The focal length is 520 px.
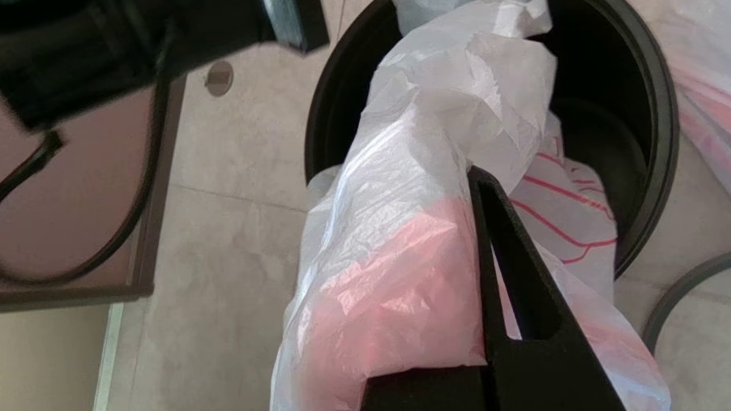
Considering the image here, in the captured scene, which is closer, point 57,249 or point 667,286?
point 667,286

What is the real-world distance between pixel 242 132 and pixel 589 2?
609mm

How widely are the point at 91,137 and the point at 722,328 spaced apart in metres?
0.854

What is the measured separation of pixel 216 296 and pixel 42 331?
0.348 metres

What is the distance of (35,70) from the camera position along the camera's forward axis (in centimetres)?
24.7

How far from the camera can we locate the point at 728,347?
45.8 cm

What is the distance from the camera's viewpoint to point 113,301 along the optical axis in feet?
2.900

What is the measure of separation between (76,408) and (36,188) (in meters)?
0.468

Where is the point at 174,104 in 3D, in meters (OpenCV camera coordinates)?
(-0.323, -0.172, 0.925)

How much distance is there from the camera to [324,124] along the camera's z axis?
401mm

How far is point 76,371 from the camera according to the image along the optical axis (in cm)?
100.3

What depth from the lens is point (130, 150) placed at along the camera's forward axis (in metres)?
0.872

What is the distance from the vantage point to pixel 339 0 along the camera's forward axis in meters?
0.731

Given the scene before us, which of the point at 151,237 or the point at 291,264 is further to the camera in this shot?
the point at 151,237

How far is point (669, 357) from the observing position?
1.591 feet

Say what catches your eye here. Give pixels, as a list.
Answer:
- new bag (451, 173)

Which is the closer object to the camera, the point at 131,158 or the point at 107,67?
the point at 107,67

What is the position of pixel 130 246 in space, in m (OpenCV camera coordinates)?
(-0.391, 0.067, 0.914)
